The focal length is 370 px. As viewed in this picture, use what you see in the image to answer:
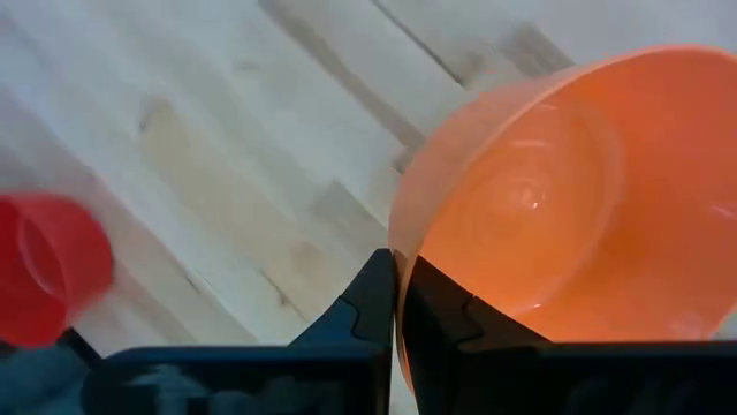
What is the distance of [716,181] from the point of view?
0.117 m

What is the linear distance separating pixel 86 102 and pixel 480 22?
274 mm

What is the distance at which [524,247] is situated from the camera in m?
0.150

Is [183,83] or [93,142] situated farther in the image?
[93,142]

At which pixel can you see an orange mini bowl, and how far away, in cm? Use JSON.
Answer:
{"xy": [541, 208], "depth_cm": 14.7}

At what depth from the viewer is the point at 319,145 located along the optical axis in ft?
0.747

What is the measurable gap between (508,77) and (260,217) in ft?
0.562

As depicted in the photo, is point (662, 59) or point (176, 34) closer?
point (662, 59)

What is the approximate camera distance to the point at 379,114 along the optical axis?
0.700ft

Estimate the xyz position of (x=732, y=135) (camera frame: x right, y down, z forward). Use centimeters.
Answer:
(10.5, -2.0, 10.7)

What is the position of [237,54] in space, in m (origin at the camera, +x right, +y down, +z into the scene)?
(-0.079, -0.092, 0.229)

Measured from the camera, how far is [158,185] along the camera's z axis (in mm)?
269

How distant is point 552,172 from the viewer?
0.465 ft

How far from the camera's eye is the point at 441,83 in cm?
20.0

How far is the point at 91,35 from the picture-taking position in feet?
0.840

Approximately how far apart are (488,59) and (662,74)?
98 millimetres

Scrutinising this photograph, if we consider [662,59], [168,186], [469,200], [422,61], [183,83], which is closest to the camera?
[662,59]

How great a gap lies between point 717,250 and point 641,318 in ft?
0.107
